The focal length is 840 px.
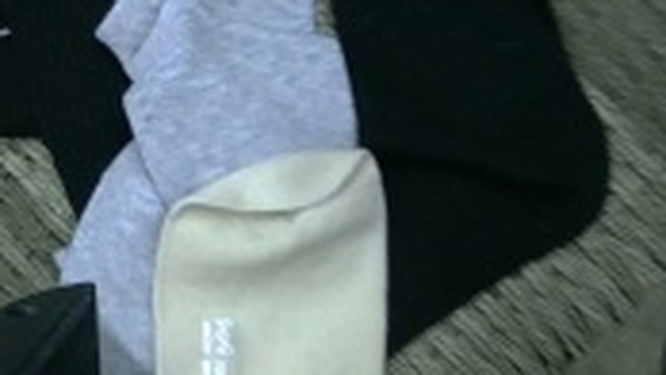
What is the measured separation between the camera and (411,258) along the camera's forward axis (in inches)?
11.03

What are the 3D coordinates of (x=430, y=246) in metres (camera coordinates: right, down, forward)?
(0.033, 0.020, 0.281)

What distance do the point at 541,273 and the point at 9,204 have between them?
7.31 inches

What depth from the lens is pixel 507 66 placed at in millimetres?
289

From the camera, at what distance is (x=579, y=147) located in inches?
11.23

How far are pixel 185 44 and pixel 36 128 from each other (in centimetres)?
6.2

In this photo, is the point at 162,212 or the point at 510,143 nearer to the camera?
the point at 162,212

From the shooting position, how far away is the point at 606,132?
29.2 centimetres

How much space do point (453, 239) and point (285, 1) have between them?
99mm

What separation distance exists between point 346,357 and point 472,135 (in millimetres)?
85

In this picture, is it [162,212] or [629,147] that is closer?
[162,212]

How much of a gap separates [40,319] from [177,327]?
0.171 meters

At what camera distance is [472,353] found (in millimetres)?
280

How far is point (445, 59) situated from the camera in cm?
28.9

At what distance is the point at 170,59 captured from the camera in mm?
268

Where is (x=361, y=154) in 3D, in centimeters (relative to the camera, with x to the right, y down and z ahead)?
(0.9, -1.0, 27.0)

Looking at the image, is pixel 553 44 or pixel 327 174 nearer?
pixel 327 174

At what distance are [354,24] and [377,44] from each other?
0.034 ft

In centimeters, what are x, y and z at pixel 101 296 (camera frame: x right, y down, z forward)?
(-7.4, 3.5, 26.1)

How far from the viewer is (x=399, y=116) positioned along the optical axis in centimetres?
28.3

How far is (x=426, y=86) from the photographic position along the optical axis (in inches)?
11.28
